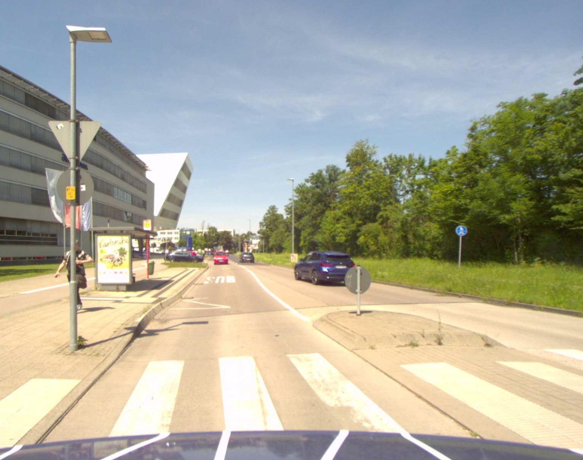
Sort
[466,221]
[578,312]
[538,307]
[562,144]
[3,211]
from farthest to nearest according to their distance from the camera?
[3,211], [466,221], [562,144], [538,307], [578,312]

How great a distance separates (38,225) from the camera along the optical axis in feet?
107

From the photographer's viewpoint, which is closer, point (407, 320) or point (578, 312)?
point (407, 320)

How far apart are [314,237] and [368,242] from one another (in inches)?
946

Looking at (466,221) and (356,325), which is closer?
(356,325)

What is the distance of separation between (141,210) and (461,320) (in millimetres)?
61020

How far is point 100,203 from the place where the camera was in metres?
43.4

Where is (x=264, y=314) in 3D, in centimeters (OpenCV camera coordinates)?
(-80, 232, 938)

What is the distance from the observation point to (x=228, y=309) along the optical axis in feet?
33.3

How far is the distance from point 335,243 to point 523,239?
30.4 meters

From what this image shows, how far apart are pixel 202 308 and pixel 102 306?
9.76 feet

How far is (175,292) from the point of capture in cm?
1313

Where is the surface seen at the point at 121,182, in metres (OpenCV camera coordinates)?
(-26.68, -7.50, 50.84)

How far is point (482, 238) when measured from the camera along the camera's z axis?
3219 centimetres

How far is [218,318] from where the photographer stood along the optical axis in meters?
8.84

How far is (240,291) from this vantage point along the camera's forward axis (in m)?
14.6

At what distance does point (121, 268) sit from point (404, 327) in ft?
30.8

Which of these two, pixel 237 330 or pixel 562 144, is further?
pixel 562 144

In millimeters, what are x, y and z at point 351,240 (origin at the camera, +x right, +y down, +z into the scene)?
(7078, 1424, 47040)

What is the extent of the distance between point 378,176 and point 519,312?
3503 centimetres

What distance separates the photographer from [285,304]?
10981 mm

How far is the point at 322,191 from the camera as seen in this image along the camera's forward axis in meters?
65.8

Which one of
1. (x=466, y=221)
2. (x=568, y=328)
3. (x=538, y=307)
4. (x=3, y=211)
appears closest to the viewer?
(x=568, y=328)
